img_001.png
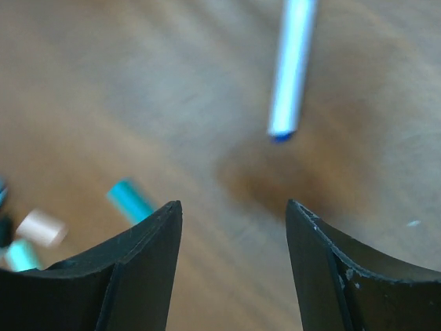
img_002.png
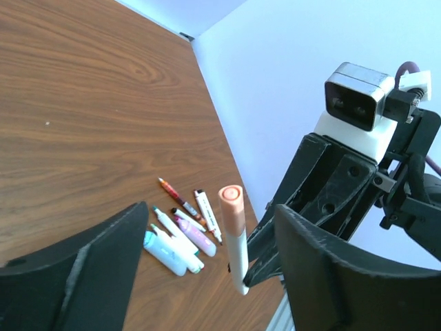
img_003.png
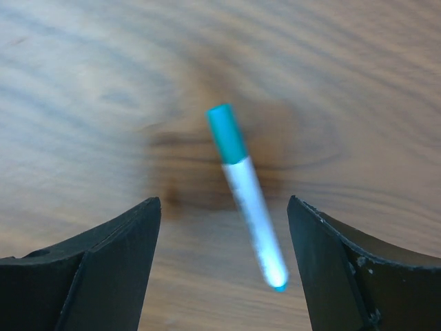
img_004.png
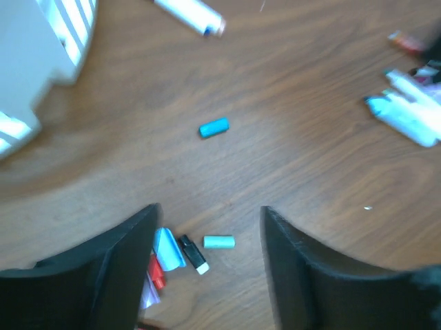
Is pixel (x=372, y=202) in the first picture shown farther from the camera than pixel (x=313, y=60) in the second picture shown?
No.
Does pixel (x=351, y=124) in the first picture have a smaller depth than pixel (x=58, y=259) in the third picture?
No.
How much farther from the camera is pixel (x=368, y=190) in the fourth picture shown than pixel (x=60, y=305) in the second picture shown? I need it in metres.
0.240 metres.
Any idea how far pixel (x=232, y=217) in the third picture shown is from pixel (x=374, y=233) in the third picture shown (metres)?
~0.093 metres.
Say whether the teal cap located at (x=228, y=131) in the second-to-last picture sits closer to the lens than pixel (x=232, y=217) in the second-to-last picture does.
Yes.
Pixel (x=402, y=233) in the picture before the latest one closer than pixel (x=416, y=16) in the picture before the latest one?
No.
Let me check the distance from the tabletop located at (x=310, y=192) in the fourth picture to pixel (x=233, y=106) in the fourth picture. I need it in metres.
~0.128 metres.
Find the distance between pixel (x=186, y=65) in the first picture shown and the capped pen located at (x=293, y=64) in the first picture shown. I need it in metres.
~0.057 metres.
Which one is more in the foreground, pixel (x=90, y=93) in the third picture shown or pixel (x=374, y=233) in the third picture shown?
Pixel (x=90, y=93) in the third picture shown.
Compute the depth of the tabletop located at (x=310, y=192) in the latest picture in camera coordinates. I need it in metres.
~0.299 metres.
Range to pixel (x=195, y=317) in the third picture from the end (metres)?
~0.394 metres.
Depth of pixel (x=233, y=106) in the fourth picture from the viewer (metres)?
~0.298 metres.
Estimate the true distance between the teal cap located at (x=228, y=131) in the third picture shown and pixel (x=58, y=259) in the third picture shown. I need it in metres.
~0.093 metres.
